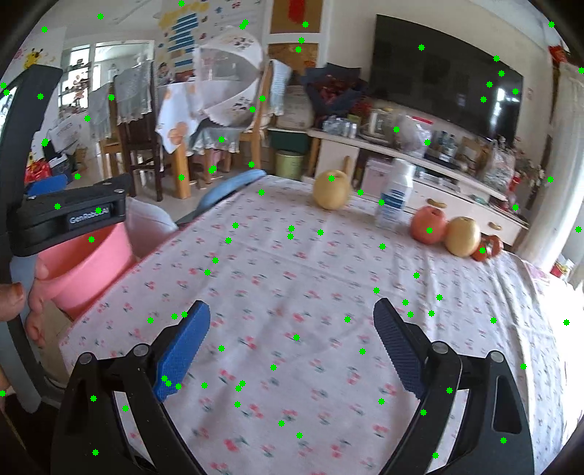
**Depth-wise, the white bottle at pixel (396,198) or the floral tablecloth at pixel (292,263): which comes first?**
The floral tablecloth.

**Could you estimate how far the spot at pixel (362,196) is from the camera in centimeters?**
138.8 cm.

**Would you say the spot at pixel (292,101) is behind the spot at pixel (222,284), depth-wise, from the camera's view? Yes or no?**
Yes.

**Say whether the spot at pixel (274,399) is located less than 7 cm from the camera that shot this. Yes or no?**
No.

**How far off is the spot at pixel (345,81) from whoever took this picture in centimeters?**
119.3 cm.

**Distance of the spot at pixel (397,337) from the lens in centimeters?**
8.3 cm.

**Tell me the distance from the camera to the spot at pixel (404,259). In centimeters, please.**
34.3 cm.

